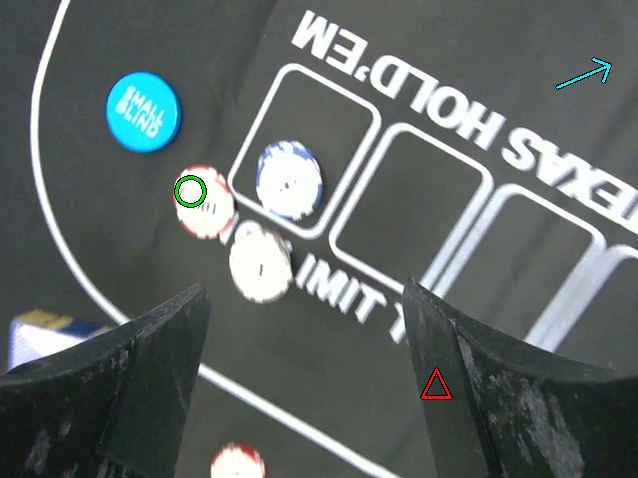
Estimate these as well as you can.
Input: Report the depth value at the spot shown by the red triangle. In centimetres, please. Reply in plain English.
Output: Close to 11.0 centimeters.
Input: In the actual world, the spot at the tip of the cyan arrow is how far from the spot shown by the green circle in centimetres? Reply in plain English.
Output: Approximately 26.7 centimeters.
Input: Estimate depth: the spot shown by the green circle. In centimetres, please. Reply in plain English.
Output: Approximately 26.0 centimeters.
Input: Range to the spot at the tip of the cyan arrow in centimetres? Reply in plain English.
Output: It's about 22.6 centimeters away.
